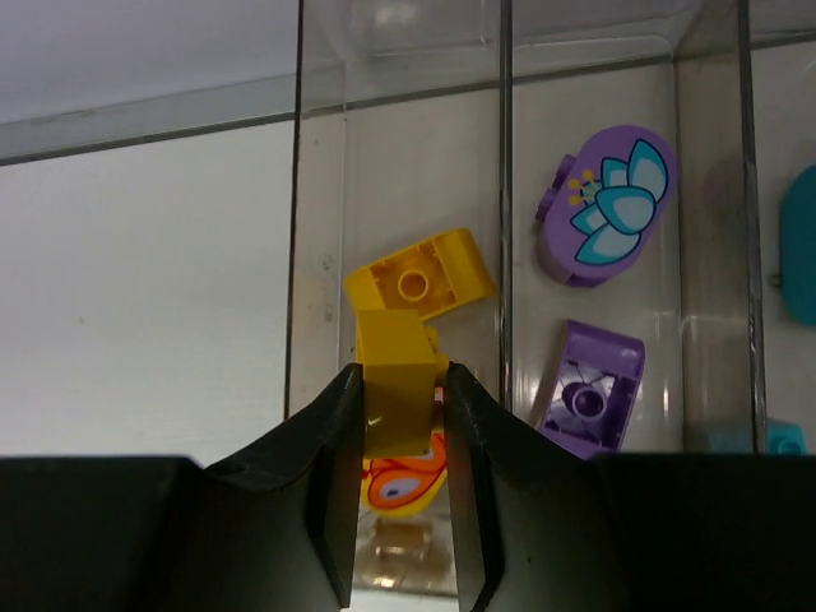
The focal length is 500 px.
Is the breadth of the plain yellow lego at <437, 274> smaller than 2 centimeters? No
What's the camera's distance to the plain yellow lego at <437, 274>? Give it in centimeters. 21.7 centimeters
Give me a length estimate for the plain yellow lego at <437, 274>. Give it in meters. 0.059 meters
